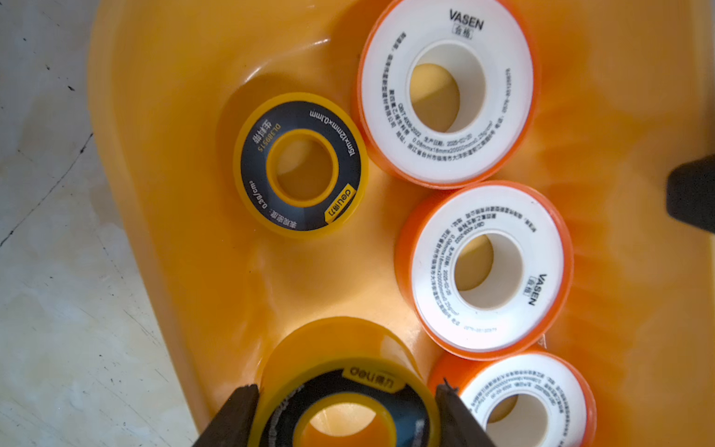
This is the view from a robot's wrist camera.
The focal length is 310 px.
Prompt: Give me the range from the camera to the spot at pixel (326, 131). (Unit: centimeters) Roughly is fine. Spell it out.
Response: twelve centimetres

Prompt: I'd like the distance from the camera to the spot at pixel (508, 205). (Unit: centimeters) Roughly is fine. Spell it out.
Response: thirteen centimetres

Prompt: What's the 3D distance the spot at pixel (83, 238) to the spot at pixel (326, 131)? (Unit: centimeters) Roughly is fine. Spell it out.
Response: twelve centimetres

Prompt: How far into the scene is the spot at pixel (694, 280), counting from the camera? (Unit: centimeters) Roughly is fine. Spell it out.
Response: eleven centimetres

